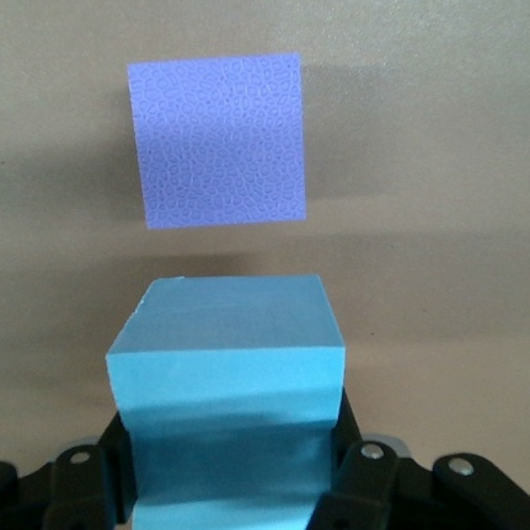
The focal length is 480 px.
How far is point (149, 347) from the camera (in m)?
0.12
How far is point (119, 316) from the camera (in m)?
0.25
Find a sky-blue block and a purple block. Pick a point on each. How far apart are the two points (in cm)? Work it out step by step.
Sky-blue block: pixel (226, 364), depth ≈ 12.2 cm
Purple block: pixel (219, 121), depth ≈ 16.6 cm
Offset in the image plane ≈ 7.3 cm
Depth offset = 16.6 - 12.2 = 4.4 cm
Straight-line distance = √(offset in the image plane² + depth offset²) = √(7.3² + 4.4²) = 8.5 cm
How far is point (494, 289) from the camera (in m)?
0.25
